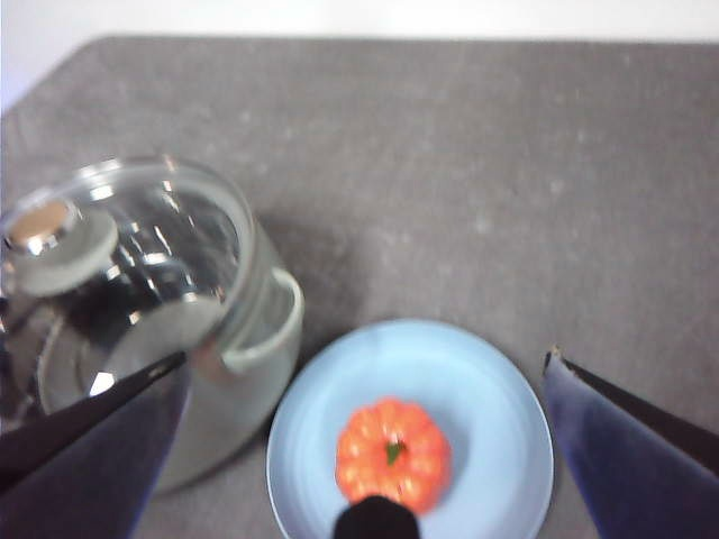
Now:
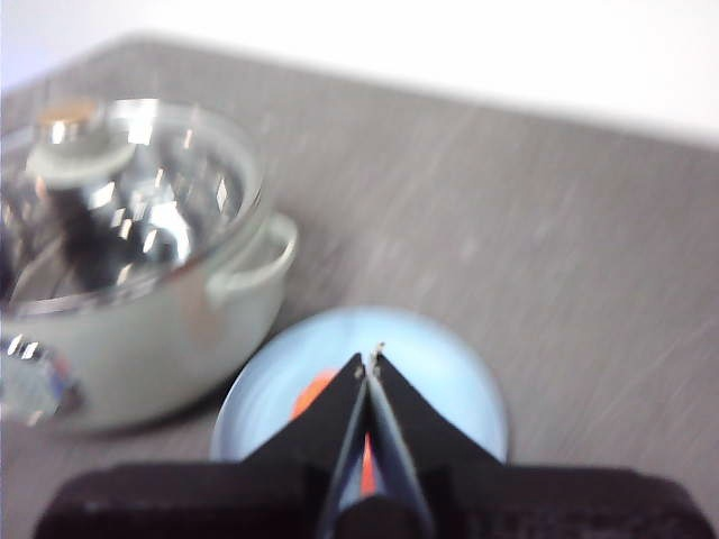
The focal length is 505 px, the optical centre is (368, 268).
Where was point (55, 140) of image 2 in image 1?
[36, 253]
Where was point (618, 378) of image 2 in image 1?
[659, 347]
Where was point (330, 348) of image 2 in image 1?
[360, 368]
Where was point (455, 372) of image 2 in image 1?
[489, 373]
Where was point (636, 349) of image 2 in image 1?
[674, 310]
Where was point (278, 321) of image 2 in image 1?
[303, 348]
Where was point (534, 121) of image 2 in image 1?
[530, 51]
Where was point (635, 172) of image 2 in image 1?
[649, 92]
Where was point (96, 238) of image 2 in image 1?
[107, 305]
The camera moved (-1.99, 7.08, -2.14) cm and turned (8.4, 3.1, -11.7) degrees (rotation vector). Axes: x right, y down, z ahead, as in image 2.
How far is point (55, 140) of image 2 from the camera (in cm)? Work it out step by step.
Match in image 1: (36, 253)
Lens distortion: small
Corrected for the turn = (36, 253) rotated by (-8.4, -3.1, 11.7) degrees = (0, 255)
Shift in y = 255 - 140 = 115 px
Pixels from centre = 255 - 268 = -13 px
Depth = (focal length × move down - pixels from centre × move ahead) / shift = (505 × 7.08 - (-13) × (-2.14)) / 115 = (3575.4 - 27.82) / 115 = 3547.58 / 115 = 30.8 cm
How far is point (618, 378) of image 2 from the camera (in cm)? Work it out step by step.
Match in image 1: (659, 347)
Lens distortion: small
Corrected for the turn = (659, 347) rotated by (-8.4, -3.1, 11.7) degrees = (606, 478)
Shift in y = 478 - 378 = 100 px
Pixels from centre = 478 - 268 = 210 px
Depth = (focal length × move down - pixels from centre × move ahead) / shift = (505 × 7.08 - 210 × (-2.14)) / 100 = (3575.4 - (-449.4)) / 100 = 4024.8 / 100 = 40.2 cm
